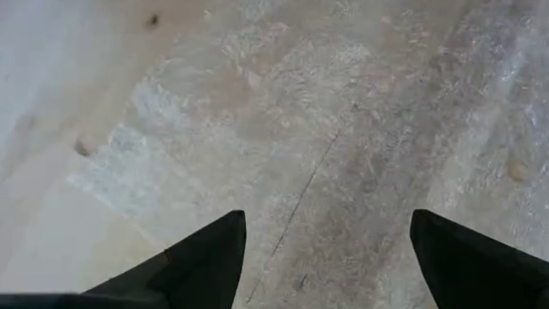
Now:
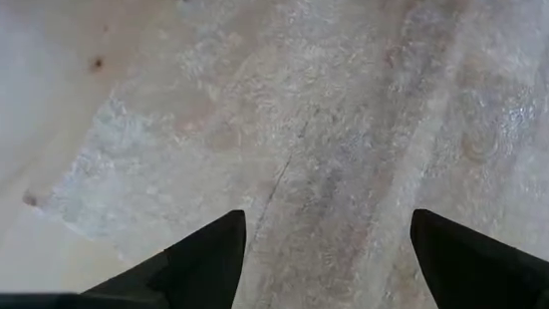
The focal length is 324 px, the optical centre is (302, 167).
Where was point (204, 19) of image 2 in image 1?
[252, 4]
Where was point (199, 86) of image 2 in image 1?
[239, 72]
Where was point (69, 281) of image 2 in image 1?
[94, 253]
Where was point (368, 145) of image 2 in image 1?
[406, 152]
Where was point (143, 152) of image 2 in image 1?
[178, 133]
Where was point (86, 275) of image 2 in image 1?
[110, 249]
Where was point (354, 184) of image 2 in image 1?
[387, 191]
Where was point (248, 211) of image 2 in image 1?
[274, 206]
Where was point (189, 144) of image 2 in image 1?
[224, 130]
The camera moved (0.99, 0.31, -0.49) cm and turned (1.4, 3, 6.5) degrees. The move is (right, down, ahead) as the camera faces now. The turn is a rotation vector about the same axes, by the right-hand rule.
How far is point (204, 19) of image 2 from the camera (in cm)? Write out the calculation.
In image 1: (252, 4)
Lens distortion: small
Corrected for the turn = (252, 4) rotated by (-1.4, -3, -6.5) degrees = (217, 20)
Parallax in x = 217 - 204 = 13 px
Pixels from centre = 217 - 302 = -85 px
Depth = (focal length × move right - pixels from centre × move ahead) / parallax = (324 × 0.99 - (-85) × (-0.49)) / 13 = (320.76 - 41.65) / 13 = 279.11 / 13 = 21.5 cm
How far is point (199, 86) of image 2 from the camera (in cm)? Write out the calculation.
In image 1: (239, 72)
Lens distortion: small
Corrected for the turn = (239, 72) rotated by (-1.4, -3, -6.5) degrees = (212, 88)
Parallax in x = 212 - 199 = 13 px
Pixels from centre = 212 - 302 = -90 px
Depth = (focal length × move right - pixels from centre × move ahead) / parallax = (324 × 0.99 - (-90) × (-0.49)) / 13 = (320.76 - 44.1) / 13 = 276.66 / 13 = 21.3 cm
